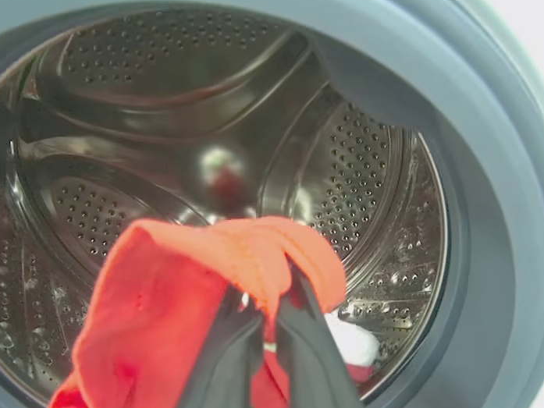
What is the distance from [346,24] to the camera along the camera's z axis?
0.407ft

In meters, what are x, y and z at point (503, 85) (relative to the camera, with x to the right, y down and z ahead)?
(0.084, -0.043, 0.139)

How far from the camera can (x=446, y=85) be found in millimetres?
134

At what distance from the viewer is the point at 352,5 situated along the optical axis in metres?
0.121

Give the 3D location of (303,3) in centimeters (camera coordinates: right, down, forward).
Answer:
(1.0, -6.2, 12.1)

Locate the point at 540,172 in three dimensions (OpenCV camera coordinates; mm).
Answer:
(110, -13, 155)

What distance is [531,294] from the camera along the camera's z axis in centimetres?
16.6

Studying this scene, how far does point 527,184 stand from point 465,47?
63mm

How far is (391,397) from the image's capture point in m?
0.233

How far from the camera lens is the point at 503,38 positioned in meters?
0.134

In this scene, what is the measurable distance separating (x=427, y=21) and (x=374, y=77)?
30mm

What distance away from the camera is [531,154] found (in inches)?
5.96

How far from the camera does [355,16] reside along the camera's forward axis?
0.123 m

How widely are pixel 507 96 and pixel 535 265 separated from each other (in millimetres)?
76

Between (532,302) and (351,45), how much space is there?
0.139m

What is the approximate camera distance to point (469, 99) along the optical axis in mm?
137
